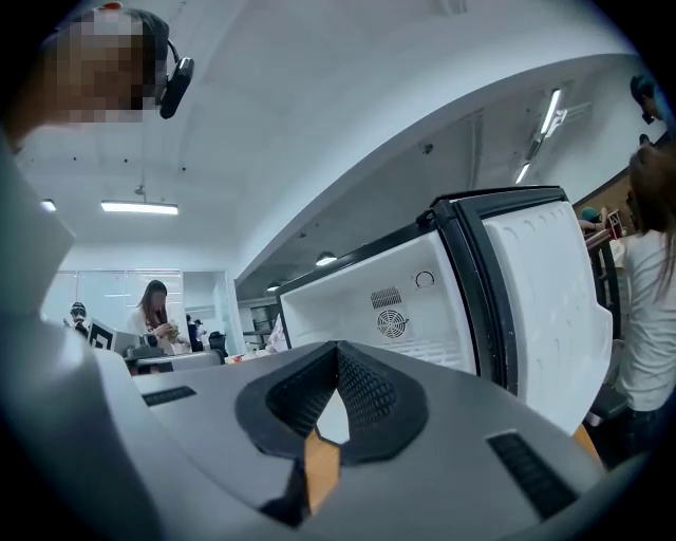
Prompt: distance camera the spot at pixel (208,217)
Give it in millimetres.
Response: About 2830 millimetres

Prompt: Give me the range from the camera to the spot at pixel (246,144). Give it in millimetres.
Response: About 1956 millimetres

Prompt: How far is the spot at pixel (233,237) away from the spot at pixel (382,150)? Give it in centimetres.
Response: About 350.4 centimetres

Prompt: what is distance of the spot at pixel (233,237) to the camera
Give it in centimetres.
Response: About 323.5 centimetres

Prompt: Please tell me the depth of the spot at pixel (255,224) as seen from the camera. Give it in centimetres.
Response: About 243.6 centimetres

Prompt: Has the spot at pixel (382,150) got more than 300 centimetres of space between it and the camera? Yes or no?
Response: No

